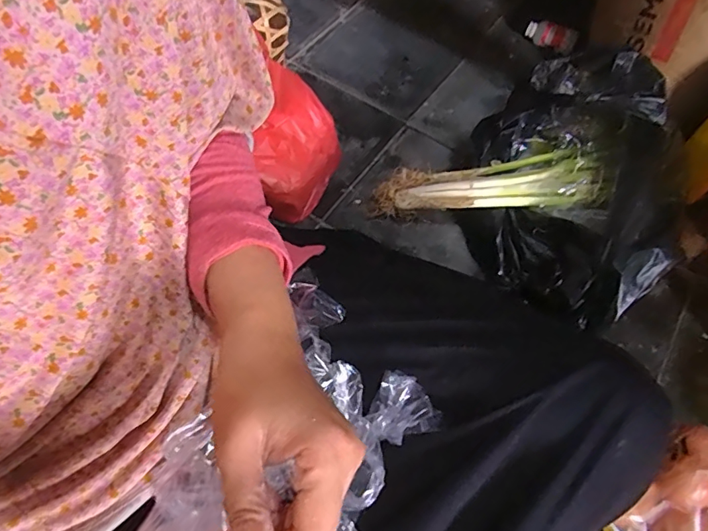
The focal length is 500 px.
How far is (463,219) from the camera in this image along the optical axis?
1.959 feet

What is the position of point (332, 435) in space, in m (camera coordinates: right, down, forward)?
(-0.010, 0.076, 0.223)

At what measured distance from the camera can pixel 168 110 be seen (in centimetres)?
25.5

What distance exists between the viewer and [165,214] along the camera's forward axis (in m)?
0.29

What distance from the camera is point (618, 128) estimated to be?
1.673 feet

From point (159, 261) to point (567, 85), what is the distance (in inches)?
16.63

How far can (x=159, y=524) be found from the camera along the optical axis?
12.84 inches

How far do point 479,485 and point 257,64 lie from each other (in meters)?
0.31

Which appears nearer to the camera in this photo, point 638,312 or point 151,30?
point 151,30

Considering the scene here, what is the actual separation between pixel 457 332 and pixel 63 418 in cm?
24.9

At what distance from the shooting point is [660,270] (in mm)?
458

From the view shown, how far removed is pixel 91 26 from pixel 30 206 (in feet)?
0.24

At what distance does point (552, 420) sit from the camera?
0.31m

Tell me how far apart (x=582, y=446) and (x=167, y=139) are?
30.2 centimetres

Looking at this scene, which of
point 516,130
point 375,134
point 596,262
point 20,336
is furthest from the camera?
point 375,134

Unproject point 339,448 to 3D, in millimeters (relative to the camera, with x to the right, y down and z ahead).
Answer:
(-6, 81, 221)

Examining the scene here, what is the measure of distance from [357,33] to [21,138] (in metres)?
0.68

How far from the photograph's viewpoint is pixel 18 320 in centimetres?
23.4

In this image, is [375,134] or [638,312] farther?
[375,134]

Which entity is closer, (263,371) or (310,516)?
(310,516)

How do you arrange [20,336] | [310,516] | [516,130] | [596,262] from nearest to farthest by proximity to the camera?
[310,516], [20,336], [596,262], [516,130]

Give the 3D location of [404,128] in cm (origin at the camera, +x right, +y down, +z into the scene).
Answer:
(6.9, -18.4, 67.1)

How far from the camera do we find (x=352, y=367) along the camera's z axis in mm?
340
